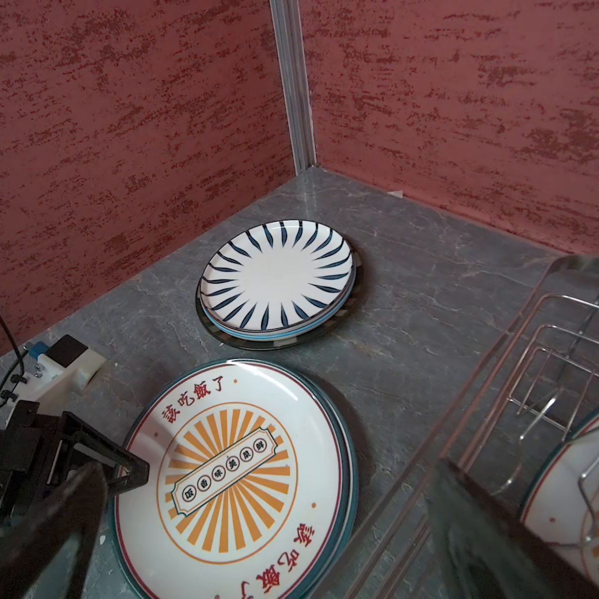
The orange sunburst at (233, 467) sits 22.9 cm from the gripper's fingertips.
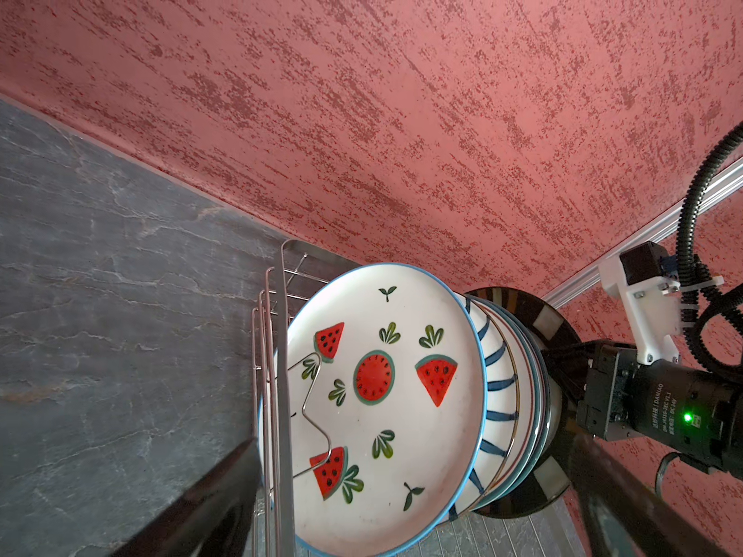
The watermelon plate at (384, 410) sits 16.1 cm from the gripper's fingertips.
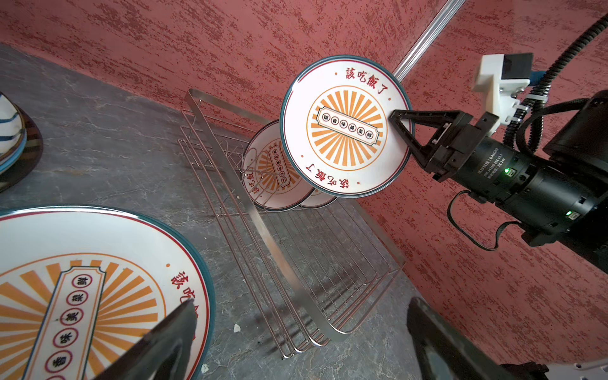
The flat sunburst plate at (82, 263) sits 21.8 cm from the gripper's fingertips.
